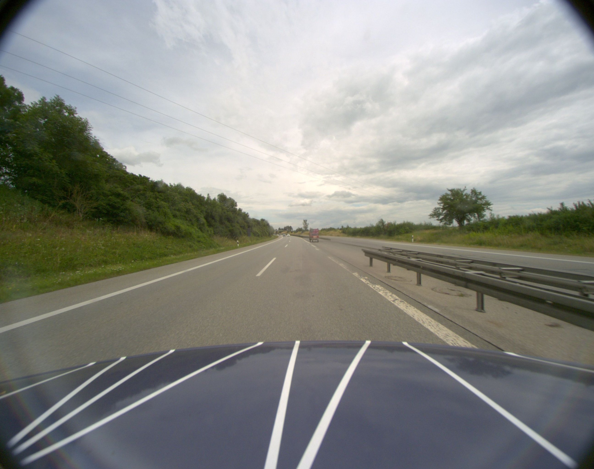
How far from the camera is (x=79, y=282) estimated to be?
7.56m

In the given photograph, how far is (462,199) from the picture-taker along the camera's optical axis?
30344mm

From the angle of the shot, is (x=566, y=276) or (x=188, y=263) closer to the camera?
(x=566, y=276)

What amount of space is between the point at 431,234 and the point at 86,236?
40846 mm

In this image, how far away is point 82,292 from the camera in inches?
269

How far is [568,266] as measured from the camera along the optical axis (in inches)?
370

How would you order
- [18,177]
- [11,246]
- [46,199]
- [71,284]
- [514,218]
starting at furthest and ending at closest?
[514,218] → [18,177] → [46,199] → [11,246] → [71,284]

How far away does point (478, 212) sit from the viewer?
2835 cm

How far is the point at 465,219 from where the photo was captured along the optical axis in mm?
32007

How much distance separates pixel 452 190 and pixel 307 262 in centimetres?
2967

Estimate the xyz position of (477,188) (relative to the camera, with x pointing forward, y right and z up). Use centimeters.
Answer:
(2991, 2566, 688)

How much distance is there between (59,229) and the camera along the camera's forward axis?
1331 cm

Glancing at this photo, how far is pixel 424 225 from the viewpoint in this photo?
41.5 meters

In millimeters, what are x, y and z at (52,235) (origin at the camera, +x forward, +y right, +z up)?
(12449, -14656, 53)

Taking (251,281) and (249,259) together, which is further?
(249,259)

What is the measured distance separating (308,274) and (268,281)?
1802 mm

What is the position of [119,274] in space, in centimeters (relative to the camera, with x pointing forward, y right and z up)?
(929, -796, -168)

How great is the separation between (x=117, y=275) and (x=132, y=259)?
656 centimetres

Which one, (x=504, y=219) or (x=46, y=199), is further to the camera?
(x=504, y=219)

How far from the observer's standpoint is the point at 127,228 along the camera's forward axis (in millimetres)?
18842

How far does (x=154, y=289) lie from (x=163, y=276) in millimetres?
2499

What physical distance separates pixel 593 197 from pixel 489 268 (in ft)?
55.1

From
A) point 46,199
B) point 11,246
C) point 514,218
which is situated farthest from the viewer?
point 514,218
